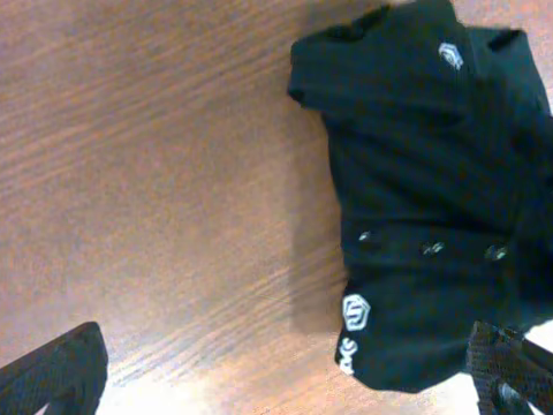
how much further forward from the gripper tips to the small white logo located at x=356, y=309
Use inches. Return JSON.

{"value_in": 4.9}

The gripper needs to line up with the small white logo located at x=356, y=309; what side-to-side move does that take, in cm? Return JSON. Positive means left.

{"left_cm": -4.5}

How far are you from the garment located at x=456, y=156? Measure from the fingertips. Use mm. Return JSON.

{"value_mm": 192}

